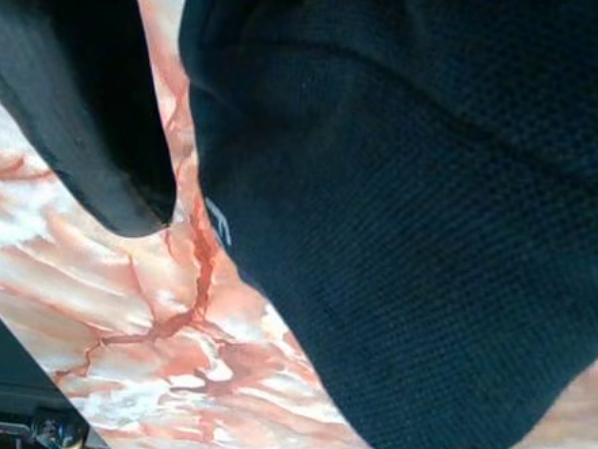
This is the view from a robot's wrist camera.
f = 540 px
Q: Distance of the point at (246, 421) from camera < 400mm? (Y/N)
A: N
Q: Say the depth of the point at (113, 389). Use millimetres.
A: 439mm
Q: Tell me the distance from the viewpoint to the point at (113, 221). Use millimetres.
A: 91mm
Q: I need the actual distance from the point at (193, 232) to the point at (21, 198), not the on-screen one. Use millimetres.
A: 81mm
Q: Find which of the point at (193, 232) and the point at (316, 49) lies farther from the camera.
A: the point at (193, 232)
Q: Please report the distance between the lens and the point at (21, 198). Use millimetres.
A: 255mm
